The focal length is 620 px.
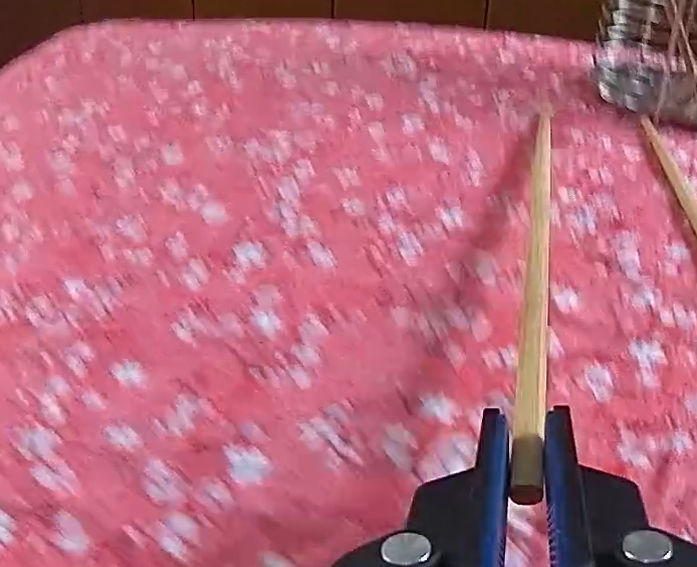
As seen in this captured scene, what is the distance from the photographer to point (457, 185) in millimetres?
263

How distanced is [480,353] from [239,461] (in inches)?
3.12

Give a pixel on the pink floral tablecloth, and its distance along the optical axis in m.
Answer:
(130, 323), 0.204 m

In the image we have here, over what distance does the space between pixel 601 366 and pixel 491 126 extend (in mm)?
174

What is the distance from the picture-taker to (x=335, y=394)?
0.18 m

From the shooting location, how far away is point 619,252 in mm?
222

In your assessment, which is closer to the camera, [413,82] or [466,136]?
[466,136]

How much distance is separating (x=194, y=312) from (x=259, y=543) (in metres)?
0.09

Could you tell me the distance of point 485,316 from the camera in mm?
199

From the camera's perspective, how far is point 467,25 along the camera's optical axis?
139.8 cm

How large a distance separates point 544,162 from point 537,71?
6.02 inches

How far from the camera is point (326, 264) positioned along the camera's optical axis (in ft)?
0.73

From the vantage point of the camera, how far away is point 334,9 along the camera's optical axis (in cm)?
143.7

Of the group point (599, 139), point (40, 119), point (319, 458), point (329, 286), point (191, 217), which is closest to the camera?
point (319, 458)

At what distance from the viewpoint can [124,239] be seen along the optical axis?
9.56 inches

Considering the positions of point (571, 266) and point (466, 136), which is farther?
point (466, 136)

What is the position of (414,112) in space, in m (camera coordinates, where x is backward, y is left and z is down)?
(-0.327, -0.033, -0.092)

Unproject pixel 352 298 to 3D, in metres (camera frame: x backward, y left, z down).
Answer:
(-0.209, -0.001, 0.005)
